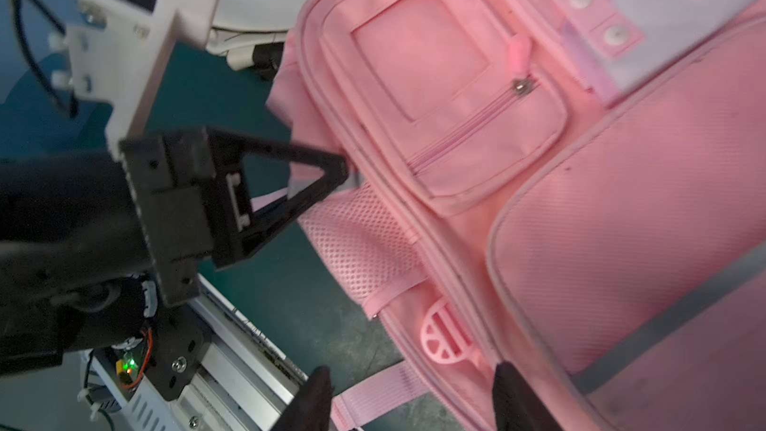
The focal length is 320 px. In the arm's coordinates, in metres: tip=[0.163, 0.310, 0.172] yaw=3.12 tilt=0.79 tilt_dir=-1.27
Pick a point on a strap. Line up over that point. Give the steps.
Strap: at (395, 386)
Where the gripper would land: (459, 351)
Offset right in the image ≈ -0.061 m
Offset up in the image ≈ -0.033 m
Image right, in the arm's axes = (cos(yaw), sin(yaw)) = (cos(3.12), sin(3.12)) = (-1.000, 0.022)
Image up, in the arm's axes = (-sin(yaw), cos(yaw)) = (-0.022, -1.000)
Move = offset right * image right + offset up * image up = -0.061 * (-1.000, 0.022) + (-0.033) * (-0.022, -1.000) = (0.062, 0.032) m
Goal = tip + move = (0.163, 0.310) + (0.062, 0.032) = (0.225, 0.342) m
Length of the move = sqrt(0.062^2 + 0.032^2) = 0.070 m
Lined up before moving (within 0.02 m)? 0.070 >= 0.02, so no
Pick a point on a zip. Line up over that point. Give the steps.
Zip: at (511, 94)
Where the gripper would land: (459, 351)
Offset right in the image ≈ 0.043 m
Offset up in the image ≈ 0.151 m
Image right, in the arm's axes = (cos(yaw), sin(yaw)) = (cos(3.12), sin(3.12)) = (-1.000, 0.022)
Image up, in the arm's axes = (-sin(yaw), cos(yaw)) = (-0.022, -1.000)
Move = offset right * image right + offset up * image up = 0.043 * (-1.000, 0.022) + 0.151 * (-0.022, -1.000) = (-0.046, -0.150) m
Goal = tip + move = (0.163, 0.310) + (-0.046, -0.150) = (0.117, 0.160) m
Length of the move = sqrt((-0.046)^2 + (-0.150)^2) = 0.157 m
Lined up before moving (within 0.02 m)? 0.157 >= 0.02, so no
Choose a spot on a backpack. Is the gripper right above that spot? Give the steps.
Backpack: at (587, 112)
Where the gripper would land: (459, 351)
Offset right in the image ≈ 0.088 m
Offset up in the image ≈ 0.136 m
Image right, in the arm's axes = (cos(yaw), sin(yaw)) = (cos(3.12), sin(3.12)) = (-1.000, 0.022)
Image up, in the arm's axes = (-sin(yaw), cos(yaw)) = (-0.022, -1.000)
Move = offset right * image right + offset up * image up = 0.088 * (-1.000, 0.022) + 0.136 * (-0.022, -1.000) = (-0.091, -0.134) m
Goal = tip + move = (0.163, 0.310) + (-0.091, -0.134) = (0.072, 0.176) m
Length of the move = sqrt((-0.091)^2 + (-0.134)^2) = 0.162 m
Lined up (within 0.02 m)? 0.162 >= 0.02, so no
